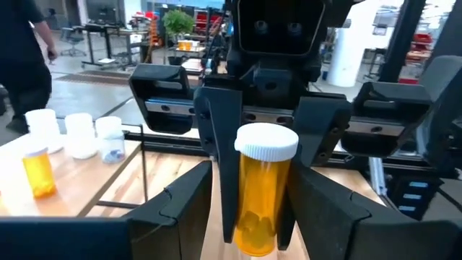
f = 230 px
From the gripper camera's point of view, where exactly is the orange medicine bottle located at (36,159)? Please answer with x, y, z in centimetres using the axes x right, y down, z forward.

(-21.0, 2.9, 24.8)

